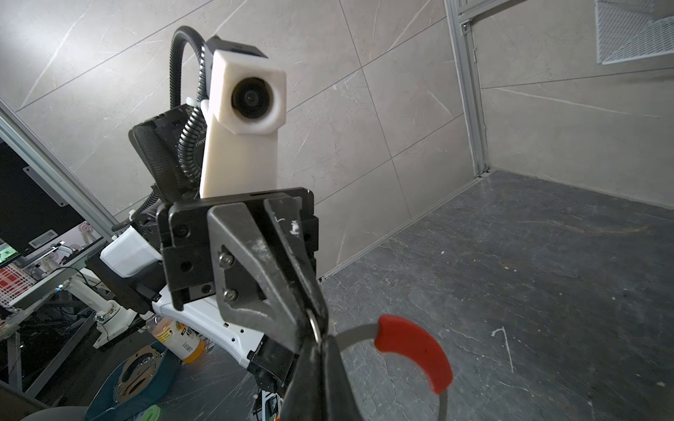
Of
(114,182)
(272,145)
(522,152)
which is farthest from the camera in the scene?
(522,152)

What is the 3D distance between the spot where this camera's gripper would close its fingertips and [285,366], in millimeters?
376

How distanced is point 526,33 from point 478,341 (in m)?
0.621

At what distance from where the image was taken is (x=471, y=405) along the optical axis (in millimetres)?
346

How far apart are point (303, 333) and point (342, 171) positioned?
63.6 centimetres

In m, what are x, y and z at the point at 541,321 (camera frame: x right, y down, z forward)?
(0.359, 0.169, 0.384)

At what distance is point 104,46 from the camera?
0.489 metres

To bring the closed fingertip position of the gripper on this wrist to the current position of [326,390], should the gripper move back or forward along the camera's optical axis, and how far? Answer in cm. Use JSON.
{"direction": "back", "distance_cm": 2.9}

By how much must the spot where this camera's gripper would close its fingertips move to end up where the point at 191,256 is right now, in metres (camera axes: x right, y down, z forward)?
(-0.075, -0.025, 0.043)

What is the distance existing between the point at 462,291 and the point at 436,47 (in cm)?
60.8

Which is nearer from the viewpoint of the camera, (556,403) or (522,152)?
(556,403)

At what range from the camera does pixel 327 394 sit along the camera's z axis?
0.064 metres

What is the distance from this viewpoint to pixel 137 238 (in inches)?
11.60

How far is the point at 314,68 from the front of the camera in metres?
0.598

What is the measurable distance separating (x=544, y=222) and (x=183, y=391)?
3.135ft

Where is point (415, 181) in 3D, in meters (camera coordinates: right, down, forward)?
(0.308, -0.089, 0.777)

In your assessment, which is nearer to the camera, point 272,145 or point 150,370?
point 272,145

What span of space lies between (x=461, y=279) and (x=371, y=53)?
0.565 metres

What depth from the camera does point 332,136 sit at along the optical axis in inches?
26.16

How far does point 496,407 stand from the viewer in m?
0.333

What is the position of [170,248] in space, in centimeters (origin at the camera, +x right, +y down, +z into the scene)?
(-8.4, 2.0, 13.2)

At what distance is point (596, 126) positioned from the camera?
48.7 cm

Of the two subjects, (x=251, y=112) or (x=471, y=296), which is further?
(x=471, y=296)

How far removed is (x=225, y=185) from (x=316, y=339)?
4.21 inches

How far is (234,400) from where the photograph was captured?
52.7 cm

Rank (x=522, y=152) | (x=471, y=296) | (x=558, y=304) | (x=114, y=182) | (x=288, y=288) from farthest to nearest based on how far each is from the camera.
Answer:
(x=522, y=152) → (x=114, y=182) → (x=471, y=296) → (x=558, y=304) → (x=288, y=288)

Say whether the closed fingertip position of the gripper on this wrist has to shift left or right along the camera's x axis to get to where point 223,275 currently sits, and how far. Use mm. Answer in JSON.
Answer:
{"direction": "left", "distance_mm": 53}
